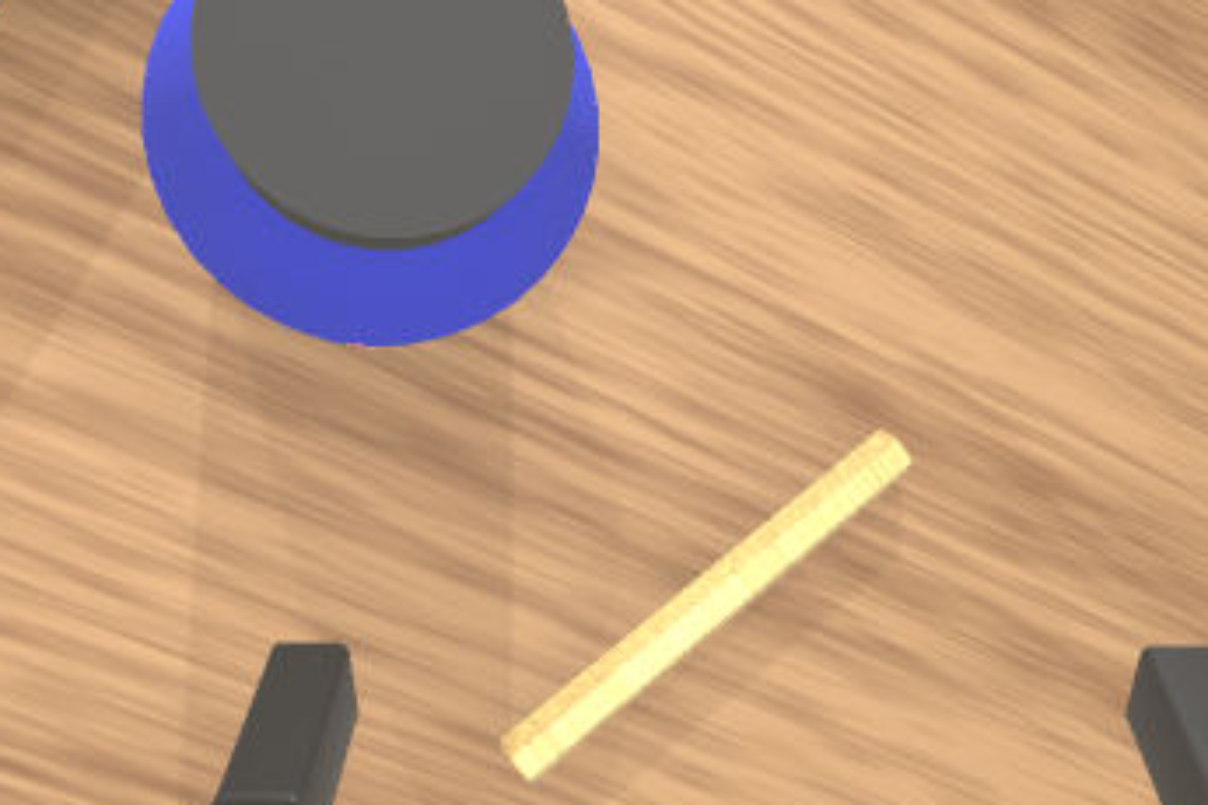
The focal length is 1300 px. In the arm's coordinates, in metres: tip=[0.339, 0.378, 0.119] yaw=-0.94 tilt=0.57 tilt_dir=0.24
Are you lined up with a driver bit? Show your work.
Driver bit: pixel (705, 607)
Spot straight below the gripper: (644, 595)
Offset right in the image ≈ 0.009 m
Offset up in the image ≈ -0.001 m
Image right, in the arm's axes = (cos(yaw), sin(yaw)) = (cos(-0.94), sin(-0.94)) = (0.590, -0.808)
Image up, in the arm's axes = (-sin(yaw), cos(yaw)) = (0.808, 0.590)
Move = offset right × image right + offset up × image up = 0.009 × (0.590, -0.808) + (-0.001) × (0.808, 0.590) = (0.005, -0.008) m
Target = tip + move = (0.339, 0.378) + (0.005, -0.008) = (0.344, 0.370) m
Length of the move = √(0.005² + (-0.008)²) = 0.009 m
Lined up (within 0.02 m)? 0.009 < 0.02, so yes
